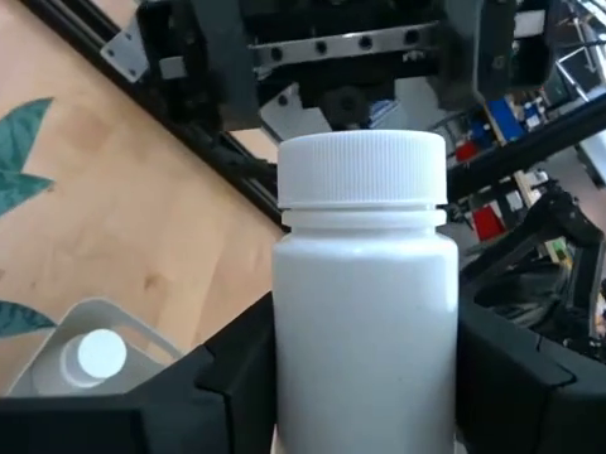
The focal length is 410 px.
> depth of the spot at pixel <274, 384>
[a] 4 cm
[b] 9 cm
b
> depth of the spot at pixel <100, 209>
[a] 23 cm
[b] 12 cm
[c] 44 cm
c
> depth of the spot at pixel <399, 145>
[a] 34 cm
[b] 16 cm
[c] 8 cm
c
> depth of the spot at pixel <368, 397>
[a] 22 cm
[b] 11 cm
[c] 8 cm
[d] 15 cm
c
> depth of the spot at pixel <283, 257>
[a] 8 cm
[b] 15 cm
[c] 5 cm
a
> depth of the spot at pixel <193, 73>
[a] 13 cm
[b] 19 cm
b
